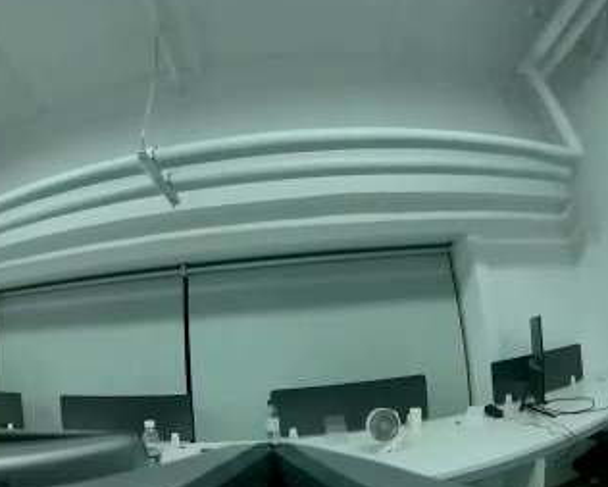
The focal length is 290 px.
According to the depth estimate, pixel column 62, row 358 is 1.46 m from the camera.
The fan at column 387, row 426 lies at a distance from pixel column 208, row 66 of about 2.55 m.
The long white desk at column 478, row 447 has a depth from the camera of 0.81 m.
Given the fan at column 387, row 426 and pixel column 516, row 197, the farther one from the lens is pixel column 516, row 197.
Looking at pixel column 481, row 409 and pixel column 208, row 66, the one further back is pixel column 208, row 66.
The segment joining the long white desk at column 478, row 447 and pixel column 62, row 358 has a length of 2.37 m.
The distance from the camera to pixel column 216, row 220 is 1.67 m.
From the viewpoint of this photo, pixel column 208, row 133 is 1.81 m away.
